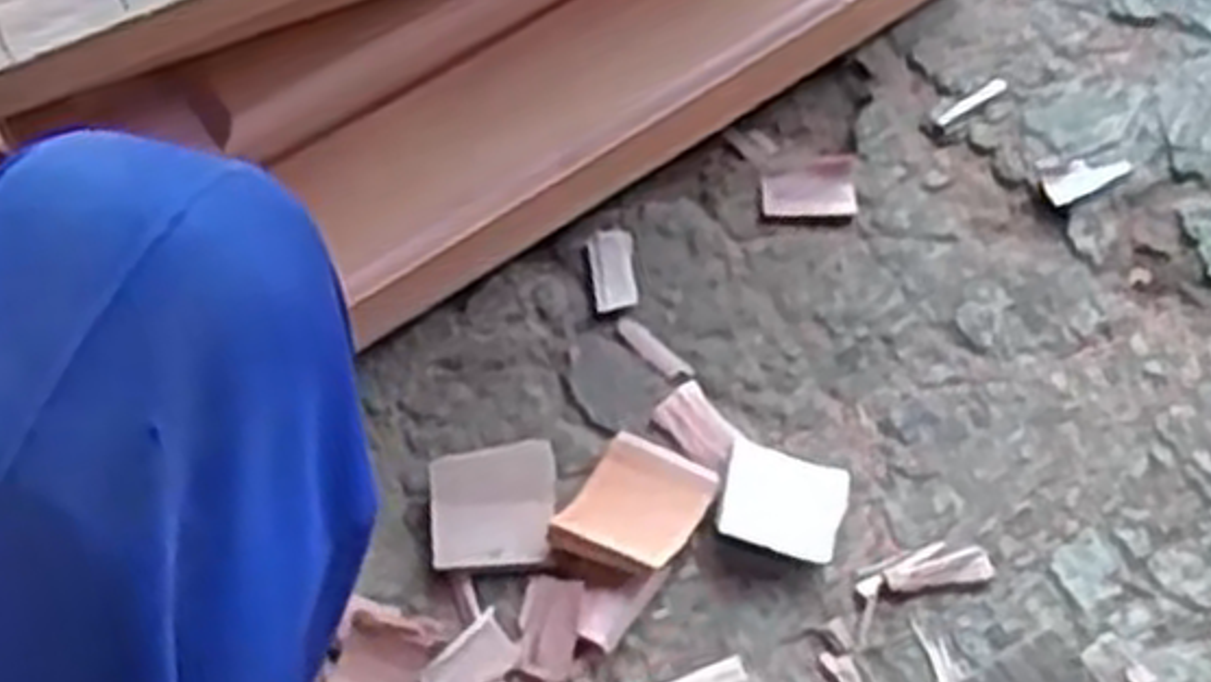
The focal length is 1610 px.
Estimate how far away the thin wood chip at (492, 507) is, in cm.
75.9
